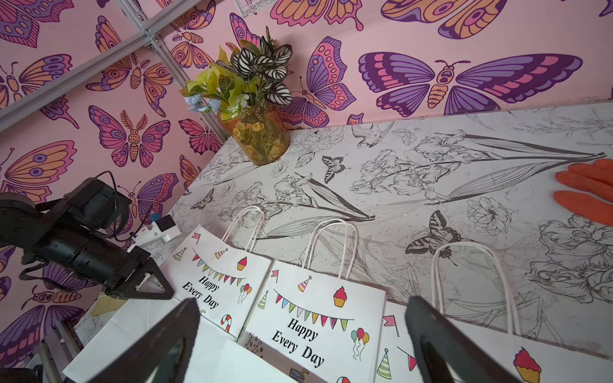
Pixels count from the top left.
Q1. Of the point at (73,62) and the point at (168,204), which has the smaller depth?
A1. That's the point at (73,62).

Q2. For the point at (187,62) and the point at (305,198), how much farther from the camera is the first?
A2. The point at (187,62) sits 23.6 cm further back.

Q3. Does the gap between the lens and the point at (477,23) exceed 20 cm? (yes/no)
A3. yes

Q4. How far away from the viewer does the point at (387,152) sit?
A4. 49.2 cm or so.

Q5. Find the distance between the point at (423,91) and the camera.
A5. Its depth is about 50.3 cm.

Q6. What distance separates the point at (168,204) from the point at (387,152)?
A6. Close to 75.1 cm.

Q7. how far the point at (423,91) from the point at (73,62)
A7. Roughly 89.7 cm in a straight line.

